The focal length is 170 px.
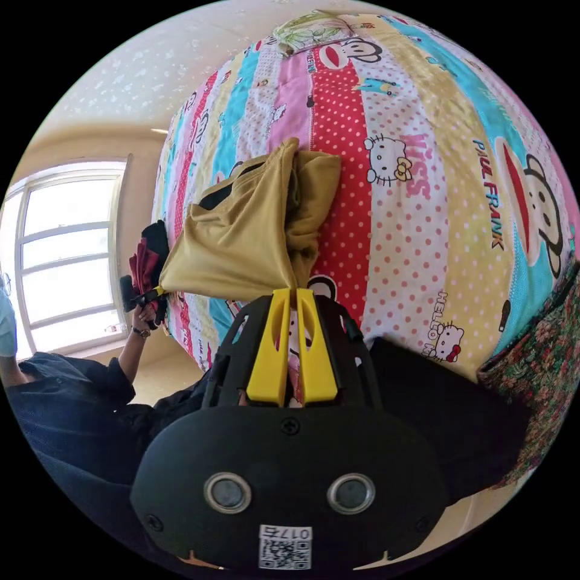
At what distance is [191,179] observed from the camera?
0.51 metres

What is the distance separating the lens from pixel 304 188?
0.22 metres

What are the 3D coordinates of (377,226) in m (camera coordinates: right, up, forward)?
(0.128, 0.100, 0.212)

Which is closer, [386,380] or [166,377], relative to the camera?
[386,380]

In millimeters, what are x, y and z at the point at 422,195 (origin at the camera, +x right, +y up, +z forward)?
(187, 141, 165)

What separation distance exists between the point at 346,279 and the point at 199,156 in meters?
0.71

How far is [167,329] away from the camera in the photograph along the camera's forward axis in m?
0.96

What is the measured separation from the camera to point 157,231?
0.72 metres

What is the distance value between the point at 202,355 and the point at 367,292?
2.282ft

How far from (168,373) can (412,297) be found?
2.19 m

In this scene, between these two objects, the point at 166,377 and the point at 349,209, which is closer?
the point at 349,209

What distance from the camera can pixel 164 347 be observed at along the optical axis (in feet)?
5.44

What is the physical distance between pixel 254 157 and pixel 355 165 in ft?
0.87

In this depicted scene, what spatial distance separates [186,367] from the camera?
1625 mm

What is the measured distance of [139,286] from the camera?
63.7 cm

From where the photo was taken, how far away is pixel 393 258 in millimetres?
211
